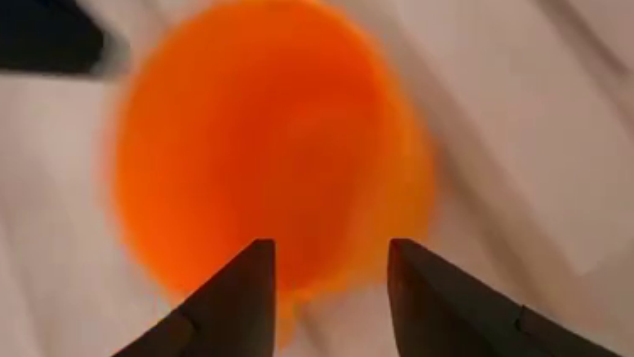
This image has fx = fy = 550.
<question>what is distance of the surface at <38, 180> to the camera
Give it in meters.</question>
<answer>0.284 m</answer>
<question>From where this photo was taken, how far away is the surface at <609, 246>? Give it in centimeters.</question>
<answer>19.2 cm</answer>
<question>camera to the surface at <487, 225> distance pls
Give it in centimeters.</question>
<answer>20.6 cm</answer>
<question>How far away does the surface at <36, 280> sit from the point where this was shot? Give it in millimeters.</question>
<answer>276 mm</answer>
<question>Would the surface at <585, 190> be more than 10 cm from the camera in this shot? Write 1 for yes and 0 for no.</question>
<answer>1</answer>
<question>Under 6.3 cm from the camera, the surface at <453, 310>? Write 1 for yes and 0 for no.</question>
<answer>0</answer>
